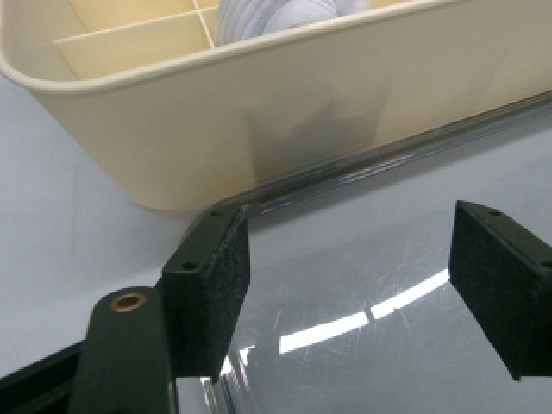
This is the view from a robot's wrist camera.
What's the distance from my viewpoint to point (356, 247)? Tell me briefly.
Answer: Maybe 15.3 centimeters.
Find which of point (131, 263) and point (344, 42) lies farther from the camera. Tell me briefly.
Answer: My answer is point (131, 263).
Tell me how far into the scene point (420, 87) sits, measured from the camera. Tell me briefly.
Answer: Maybe 14.6 centimeters.
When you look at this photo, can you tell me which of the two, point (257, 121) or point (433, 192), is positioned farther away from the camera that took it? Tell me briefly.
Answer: Point (433, 192).
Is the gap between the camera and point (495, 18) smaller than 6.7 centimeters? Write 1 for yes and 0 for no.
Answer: 0
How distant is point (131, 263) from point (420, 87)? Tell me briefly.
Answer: Straight line: 13.6 centimeters.
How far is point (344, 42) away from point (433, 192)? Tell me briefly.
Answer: Looks like 8.5 centimeters.
